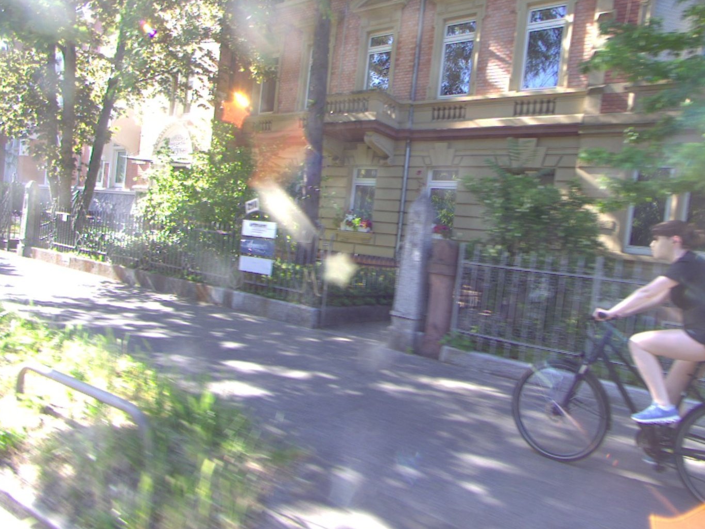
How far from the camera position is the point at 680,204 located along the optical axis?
9.51 metres

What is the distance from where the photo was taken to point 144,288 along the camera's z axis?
1062 centimetres

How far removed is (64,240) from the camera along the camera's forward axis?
13916 mm

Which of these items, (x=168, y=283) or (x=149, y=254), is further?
(x=149, y=254)

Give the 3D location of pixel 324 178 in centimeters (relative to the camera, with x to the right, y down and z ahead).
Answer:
(-69, -207, 1297)

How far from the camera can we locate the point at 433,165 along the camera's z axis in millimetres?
13302

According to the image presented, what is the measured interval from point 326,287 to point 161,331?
230 centimetres

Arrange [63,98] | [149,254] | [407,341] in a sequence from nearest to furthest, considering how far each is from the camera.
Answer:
[407,341] → [149,254] → [63,98]

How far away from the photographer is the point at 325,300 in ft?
25.0

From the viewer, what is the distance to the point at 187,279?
9.79 meters

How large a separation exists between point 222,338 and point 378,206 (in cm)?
837

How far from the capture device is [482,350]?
607 centimetres

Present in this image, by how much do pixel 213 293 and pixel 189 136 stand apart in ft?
35.1

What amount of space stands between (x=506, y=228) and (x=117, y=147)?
74.3 feet

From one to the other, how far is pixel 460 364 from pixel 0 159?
35857mm

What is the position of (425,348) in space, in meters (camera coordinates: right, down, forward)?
(0.92, 1.02, 6.31)

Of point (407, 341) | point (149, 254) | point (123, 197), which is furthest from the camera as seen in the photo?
point (123, 197)

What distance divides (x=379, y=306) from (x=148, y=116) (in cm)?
1083

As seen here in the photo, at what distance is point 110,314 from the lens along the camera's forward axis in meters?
7.61

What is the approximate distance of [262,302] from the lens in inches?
329

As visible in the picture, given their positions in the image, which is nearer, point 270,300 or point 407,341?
point 407,341

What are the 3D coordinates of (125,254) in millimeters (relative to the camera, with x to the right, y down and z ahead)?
(-5154, -225, 12195)

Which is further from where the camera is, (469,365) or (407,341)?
(407,341)
